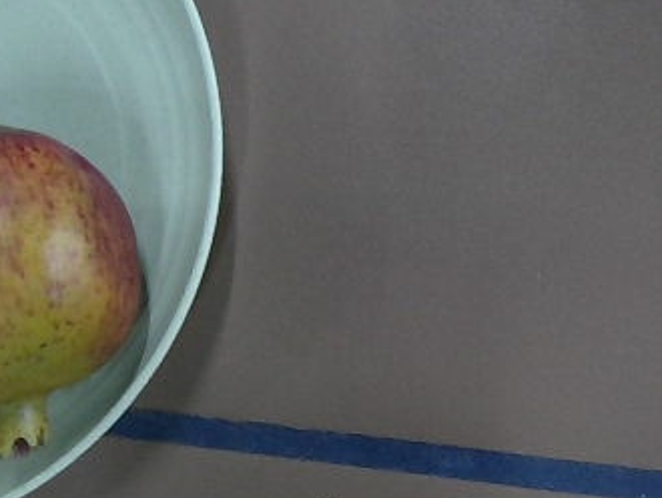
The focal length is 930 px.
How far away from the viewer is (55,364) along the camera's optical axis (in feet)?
0.805

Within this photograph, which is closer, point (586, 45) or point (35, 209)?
point (35, 209)

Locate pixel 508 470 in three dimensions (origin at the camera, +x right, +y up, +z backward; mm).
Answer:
(54, -68, -278)

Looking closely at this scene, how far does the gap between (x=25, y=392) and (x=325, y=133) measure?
0.117 meters

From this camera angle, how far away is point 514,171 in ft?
0.936

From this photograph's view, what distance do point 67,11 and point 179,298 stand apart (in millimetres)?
102

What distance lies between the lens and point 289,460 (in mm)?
289

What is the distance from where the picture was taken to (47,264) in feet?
0.784

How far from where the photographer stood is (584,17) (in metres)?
0.286

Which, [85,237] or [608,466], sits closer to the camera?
[85,237]

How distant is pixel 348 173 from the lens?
29.4 centimetres

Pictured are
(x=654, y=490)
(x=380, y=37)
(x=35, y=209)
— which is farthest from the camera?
(x=380, y=37)

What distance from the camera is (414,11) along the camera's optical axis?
295 mm

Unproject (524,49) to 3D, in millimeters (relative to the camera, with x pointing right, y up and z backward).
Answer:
(61, 63, -288)

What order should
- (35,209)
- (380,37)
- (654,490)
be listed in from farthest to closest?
1. (380,37)
2. (654,490)
3. (35,209)

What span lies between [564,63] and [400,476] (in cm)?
13.8

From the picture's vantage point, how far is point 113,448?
0.298 meters

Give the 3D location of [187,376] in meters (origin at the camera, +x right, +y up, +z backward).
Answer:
(-0.045, -0.040, -0.297)

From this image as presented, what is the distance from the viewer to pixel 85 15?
30.1cm

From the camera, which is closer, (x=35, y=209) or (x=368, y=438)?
(x=35, y=209)

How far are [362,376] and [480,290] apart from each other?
0.046 meters

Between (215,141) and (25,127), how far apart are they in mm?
71

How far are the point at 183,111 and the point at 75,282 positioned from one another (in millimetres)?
67
